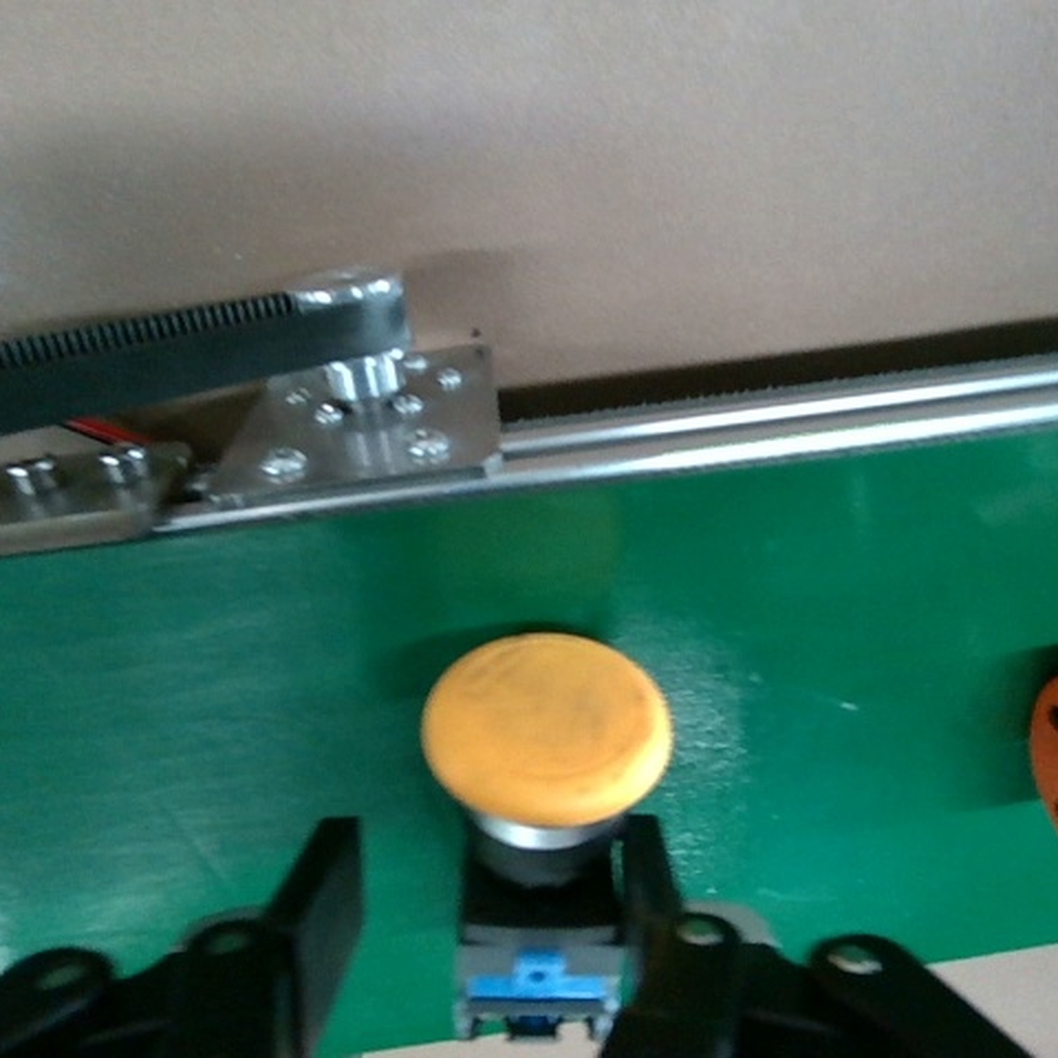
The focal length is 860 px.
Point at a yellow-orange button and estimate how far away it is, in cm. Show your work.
Position in the image: (545, 728)
Edges: (422, 730), (671, 730)
Size in pixels = 671 - 422 = 249 px
Real size: about 4.1 cm
Distance from the camera = focal length * real size / size in pixels = 860 * 4.1 / 249 = 14.2 cm
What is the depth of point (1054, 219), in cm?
19.8
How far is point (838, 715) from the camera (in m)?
0.169
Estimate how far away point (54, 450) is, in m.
0.178
